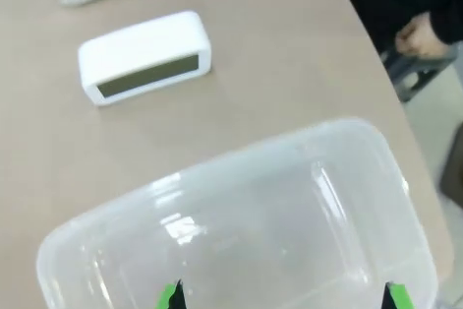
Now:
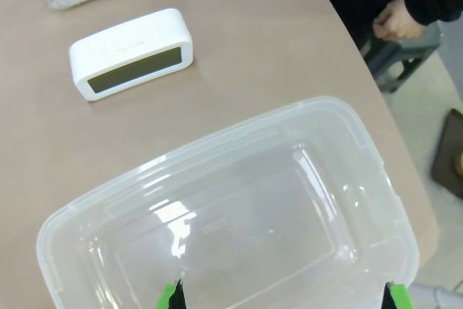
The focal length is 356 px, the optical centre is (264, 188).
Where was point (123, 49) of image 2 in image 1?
[136, 53]
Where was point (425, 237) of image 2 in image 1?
[439, 262]
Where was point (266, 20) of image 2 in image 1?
[288, 28]
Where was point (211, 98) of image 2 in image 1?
[228, 109]
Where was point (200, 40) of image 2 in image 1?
[217, 47]
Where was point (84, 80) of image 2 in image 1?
[93, 85]
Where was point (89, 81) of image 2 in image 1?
[100, 86]
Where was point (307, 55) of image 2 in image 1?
[329, 67]
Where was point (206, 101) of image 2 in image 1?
[222, 112]
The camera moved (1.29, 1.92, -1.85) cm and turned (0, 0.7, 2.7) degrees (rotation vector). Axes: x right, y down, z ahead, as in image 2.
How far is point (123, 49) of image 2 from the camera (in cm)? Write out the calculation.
Match in image 1: (136, 53)
Lens distortion: too large to triangulate
Depth: about 33.1 cm
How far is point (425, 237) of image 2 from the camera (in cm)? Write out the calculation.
Match in image 1: (439, 262)
Lens distortion: too large to triangulate
Depth: about 44.4 cm
